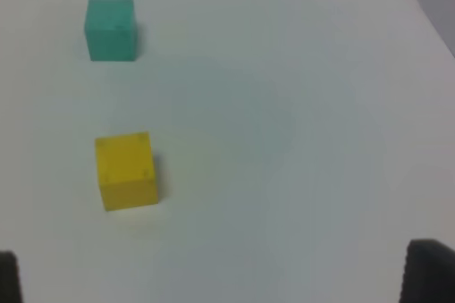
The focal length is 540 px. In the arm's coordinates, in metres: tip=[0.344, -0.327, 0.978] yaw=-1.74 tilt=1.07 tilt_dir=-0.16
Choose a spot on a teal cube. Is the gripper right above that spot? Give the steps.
Teal cube: at (111, 29)
Where the gripper would land: below the picture
Offset right in the picture ≈ -0.071 m
Offset up in the picture ≈ 0.315 m
Picture right, in the arm's axes = (cos(yaw), sin(yaw)) = (cos(-1.74), sin(-1.74)) = (-0.168, -0.986)
Picture up, in the arm's axes = (-sin(yaw), cos(yaw)) = (0.986, -0.168)
Move = offset right · picture right + offset up · picture up = -0.071 · (-0.168, -0.986) + 0.315 · (0.986, -0.168) = (0.323, 0.017) m
Goal = tip + move = (0.344, -0.327) + (0.323, 0.017) = (0.667, -0.310) m
Length of the move = √(0.323² + 0.017²) = 0.323 m
Lined up (within 0.02 m)? 0.323 ≥ 0.02, so no
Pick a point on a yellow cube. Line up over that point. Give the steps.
Yellow cube: at (126, 171)
Where the gripper would land: below the picture
Offset right in the picture ≈ -0.051 m
Offset up in the picture ≈ 0.171 m
Picture right, in the arm's axes = (cos(yaw), sin(yaw)) = (cos(-1.74), sin(-1.74)) = (-0.168, -0.986)
Picture up, in the arm's axes = (-sin(yaw), cos(yaw)) = (0.986, -0.168)
Move = offset right · picture right + offset up · picture up = -0.051 · (-0.168, -0.986) + 0.171 · (0.986, -0.168) = (0.177, 0.022) m
Goal = tip + move = (0.344, -0.327) + (0.177, 0.022) = (0.521, -0.305) m
Length of the move = √(0.177² + 0.022²) = 0.178 m
Lined up already (within 0.02 m)? 0.178 ≥ 0.02, so no
